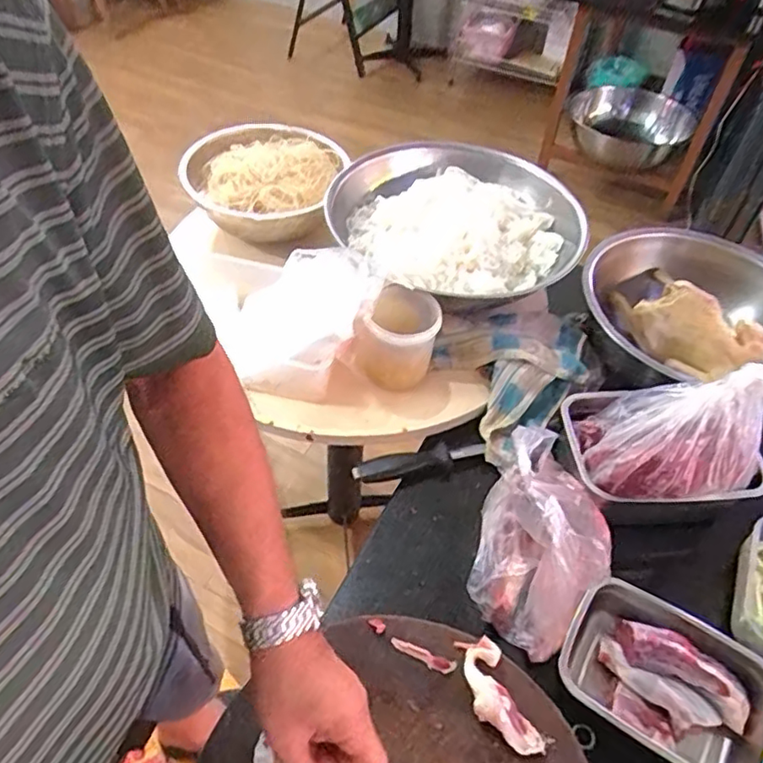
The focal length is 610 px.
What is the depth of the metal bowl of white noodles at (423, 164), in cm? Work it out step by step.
Edges: (325, 222), (588, 222)
Physical span ≈ 37.1 cm
Span in pixels = 588 - 325 = 263 px
Depth = focal length × physical span / span in pixels = 610 × 37.1 / 263 = 86.0 cm
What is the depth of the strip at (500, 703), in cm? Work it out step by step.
Edges: (469, 643), (525, 756)
Physical span ≈ 11.0 cm
Span in pixels = √((525 - 469)² + (756 - 643)²) = 126 px
Depth = focal length × physical span / span in pixels = 610 × 11.0 / 126 = 53.3 cm
